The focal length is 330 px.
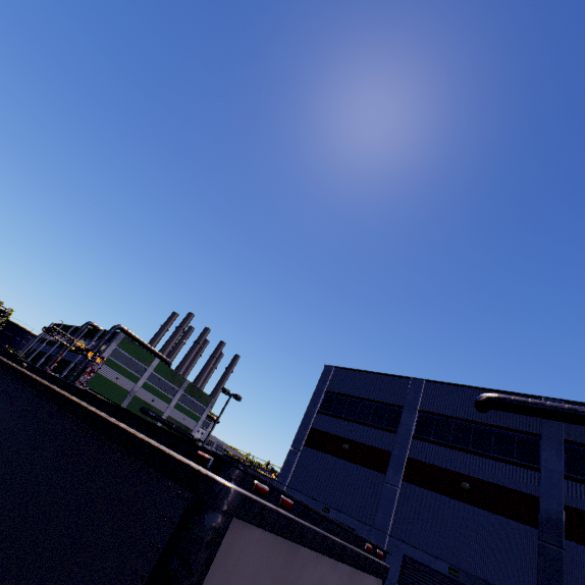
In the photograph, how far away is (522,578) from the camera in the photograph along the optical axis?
14836mm

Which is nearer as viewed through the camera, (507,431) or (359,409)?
(507,431)

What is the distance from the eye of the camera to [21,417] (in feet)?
12.1

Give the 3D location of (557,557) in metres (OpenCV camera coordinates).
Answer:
(12.29, 12.34, 14.52)

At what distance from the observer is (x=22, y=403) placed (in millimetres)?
3949

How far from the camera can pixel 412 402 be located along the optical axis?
75.5 feet

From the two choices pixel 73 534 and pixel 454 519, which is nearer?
pixel 73 534

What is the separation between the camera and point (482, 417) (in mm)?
20169

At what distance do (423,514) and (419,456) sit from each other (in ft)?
10.4

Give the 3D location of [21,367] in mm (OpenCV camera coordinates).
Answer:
(-3991, 1139, 4978)

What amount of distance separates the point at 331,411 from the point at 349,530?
991 inches

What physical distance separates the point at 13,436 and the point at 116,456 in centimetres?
198

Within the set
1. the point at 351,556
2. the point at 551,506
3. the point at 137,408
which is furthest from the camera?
the point at 137,408

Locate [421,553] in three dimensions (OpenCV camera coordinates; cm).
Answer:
(705, 1430, 1737)

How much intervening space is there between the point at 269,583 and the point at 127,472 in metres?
1.13

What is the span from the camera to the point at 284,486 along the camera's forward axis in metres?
23.9

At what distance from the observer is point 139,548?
1745 millimetres

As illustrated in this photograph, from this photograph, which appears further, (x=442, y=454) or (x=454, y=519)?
(x=442, y=454)

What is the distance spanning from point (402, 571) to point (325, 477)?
6849 millimetres

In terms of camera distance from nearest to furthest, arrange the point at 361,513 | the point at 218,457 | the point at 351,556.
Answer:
the point at 218,457
the point at 351,556
the point at 361,513

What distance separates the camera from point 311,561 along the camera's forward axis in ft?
7.44

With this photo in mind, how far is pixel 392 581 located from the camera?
17245 mm

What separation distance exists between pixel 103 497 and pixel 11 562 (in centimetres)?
76
